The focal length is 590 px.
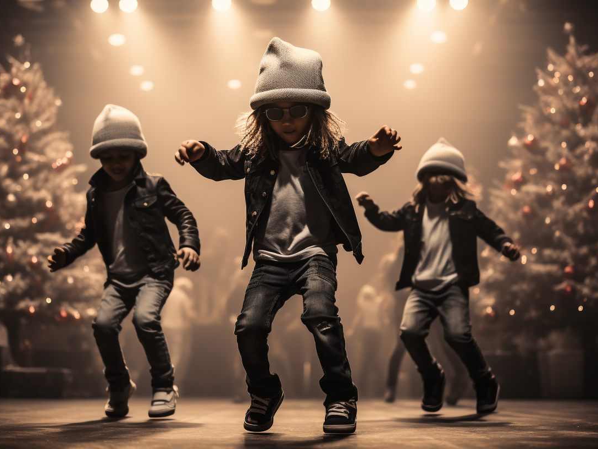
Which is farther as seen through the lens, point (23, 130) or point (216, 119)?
point (216, 119)

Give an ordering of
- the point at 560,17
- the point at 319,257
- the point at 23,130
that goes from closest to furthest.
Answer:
the point at 319,257 < the point at 23,130 < the point at 560,17

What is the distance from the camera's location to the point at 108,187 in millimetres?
3478

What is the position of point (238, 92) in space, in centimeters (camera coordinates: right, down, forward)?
(-94, -204, 913)

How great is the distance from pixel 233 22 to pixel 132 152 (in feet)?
18.9

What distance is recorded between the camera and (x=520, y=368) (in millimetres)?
6231

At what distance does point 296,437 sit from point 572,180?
5721 mm

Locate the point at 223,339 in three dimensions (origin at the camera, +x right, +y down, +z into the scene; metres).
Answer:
(-0.96, 1.47, 7.56)

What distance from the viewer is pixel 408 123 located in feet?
32.4

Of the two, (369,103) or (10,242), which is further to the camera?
(369,103)

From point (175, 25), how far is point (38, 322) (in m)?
4.72

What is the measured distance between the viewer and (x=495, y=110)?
10057 millimetres

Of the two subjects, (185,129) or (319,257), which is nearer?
(319,257)

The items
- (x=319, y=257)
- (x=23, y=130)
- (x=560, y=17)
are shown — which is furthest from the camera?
(x=560, y=17)

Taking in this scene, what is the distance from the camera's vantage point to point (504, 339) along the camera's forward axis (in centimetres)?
688

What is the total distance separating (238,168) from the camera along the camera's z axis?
277 cm

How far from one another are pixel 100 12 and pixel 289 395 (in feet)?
19.2

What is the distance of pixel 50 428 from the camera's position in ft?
8.32

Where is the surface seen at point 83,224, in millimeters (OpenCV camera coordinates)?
(-1311, 2, 3568)

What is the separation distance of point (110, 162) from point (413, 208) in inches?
79.1

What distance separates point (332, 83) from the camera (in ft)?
30.9

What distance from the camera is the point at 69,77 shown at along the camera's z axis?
31.5 ft

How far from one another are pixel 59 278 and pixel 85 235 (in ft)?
11.0
